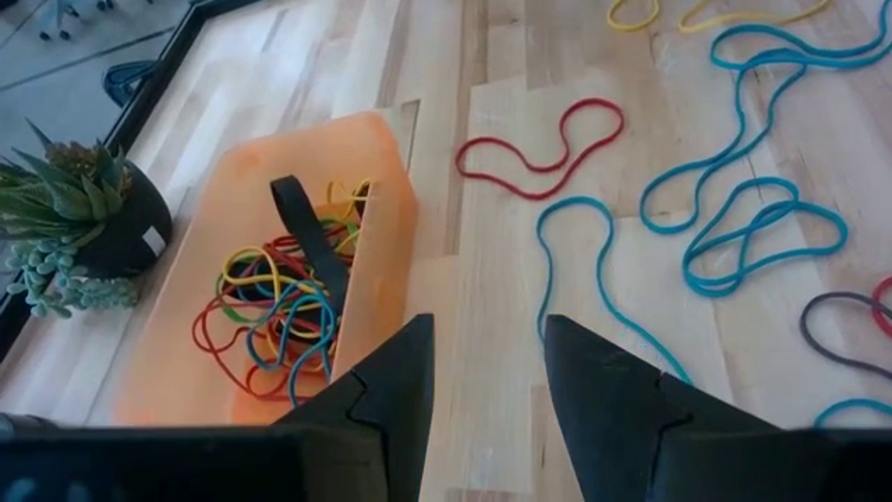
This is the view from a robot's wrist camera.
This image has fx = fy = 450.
TCP advance needed to reach the orange bin near x=177, y=391 (cm): 11.7
sideways and up-down fingertip shift to the orange bin near x=177, y=391 (cm; positive means right and up): (-16.6, -10.5)
the potted plant near x=85, y=215 left/right of gripper: left
forward TCP travel left to the potted plant near x=85, y=215 (cm): 20.4
